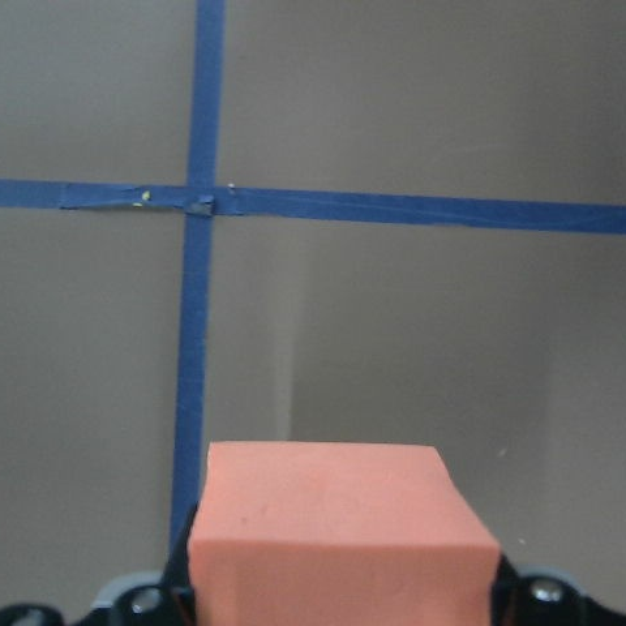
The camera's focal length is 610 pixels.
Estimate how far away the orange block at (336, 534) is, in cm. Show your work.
Actual size ≈ 5.7 cm
Opposite edges: (192, 534), (489, 534)
Size in pixels = 489 − 192 = 297 px
Distance from the camera = focal length × actual size / size in pixels = 610 × 5.7 / 297 = 11.7 cm
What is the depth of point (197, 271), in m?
0.22
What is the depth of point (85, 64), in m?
0.22
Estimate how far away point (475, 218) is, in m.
0.21
